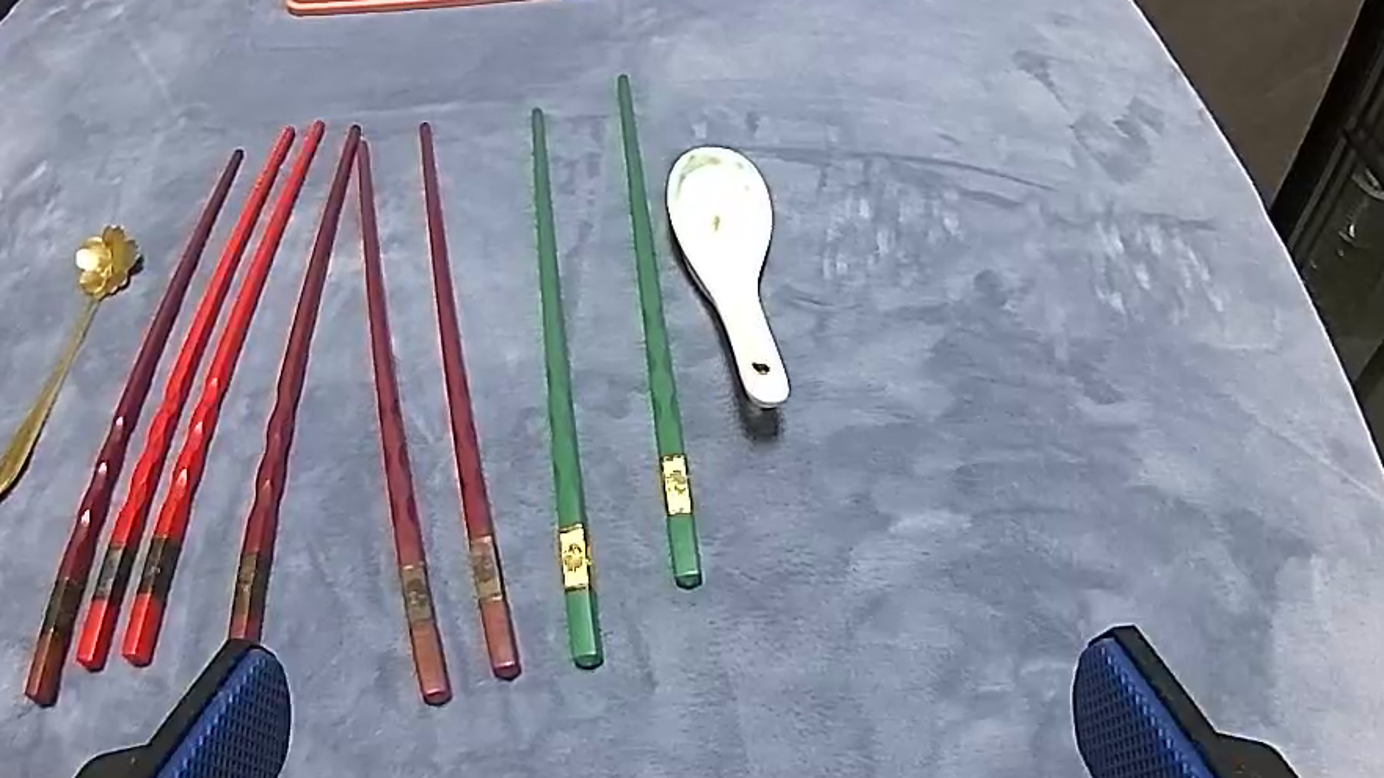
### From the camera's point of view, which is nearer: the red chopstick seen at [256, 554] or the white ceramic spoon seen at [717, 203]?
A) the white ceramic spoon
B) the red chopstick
B)

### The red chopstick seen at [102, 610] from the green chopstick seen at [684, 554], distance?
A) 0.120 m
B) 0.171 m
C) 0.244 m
B)

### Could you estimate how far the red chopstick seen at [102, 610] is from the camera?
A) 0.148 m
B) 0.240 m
B)

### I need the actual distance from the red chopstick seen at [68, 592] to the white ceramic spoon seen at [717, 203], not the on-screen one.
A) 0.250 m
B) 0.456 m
A)

